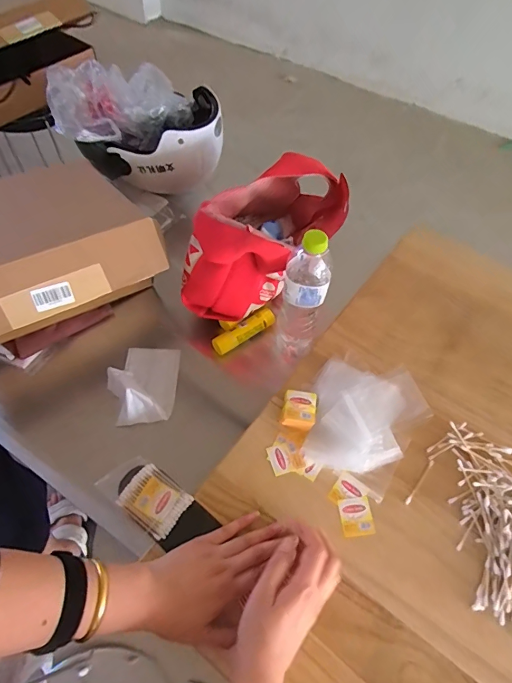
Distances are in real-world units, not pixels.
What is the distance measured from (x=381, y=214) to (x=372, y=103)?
50.5cm

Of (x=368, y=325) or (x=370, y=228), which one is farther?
(x=370, y=228)

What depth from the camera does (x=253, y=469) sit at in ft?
1.76

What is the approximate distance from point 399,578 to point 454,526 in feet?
0.31

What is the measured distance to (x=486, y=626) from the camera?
450 mm

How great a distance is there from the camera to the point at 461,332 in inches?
26.87

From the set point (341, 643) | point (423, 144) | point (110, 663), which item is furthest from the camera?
point (423, 144)

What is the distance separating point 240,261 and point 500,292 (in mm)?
465

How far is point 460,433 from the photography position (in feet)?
1.84

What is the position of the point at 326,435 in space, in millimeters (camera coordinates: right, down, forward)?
(94, 125, 555)

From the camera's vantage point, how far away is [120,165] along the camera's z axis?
0.79 m

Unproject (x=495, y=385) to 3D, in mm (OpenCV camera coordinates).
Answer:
(364, 67, 632)

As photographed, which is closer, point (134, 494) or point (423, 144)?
point (134, 494)

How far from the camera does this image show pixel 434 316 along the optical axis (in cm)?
69.4

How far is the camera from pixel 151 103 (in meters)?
0.78

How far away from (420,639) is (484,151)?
198.8 centimetres

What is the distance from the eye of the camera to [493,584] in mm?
466

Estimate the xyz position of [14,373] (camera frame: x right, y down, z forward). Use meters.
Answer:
(-0.394, 0.053, 0.679)

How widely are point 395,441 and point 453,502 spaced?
0.10 m

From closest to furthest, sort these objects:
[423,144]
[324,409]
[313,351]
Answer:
1. [324,409]
2. [313,351]
3. [423,144]

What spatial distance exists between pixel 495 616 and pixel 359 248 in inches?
71.59

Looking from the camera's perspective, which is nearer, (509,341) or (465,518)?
(465,518)

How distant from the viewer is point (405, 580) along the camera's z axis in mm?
473
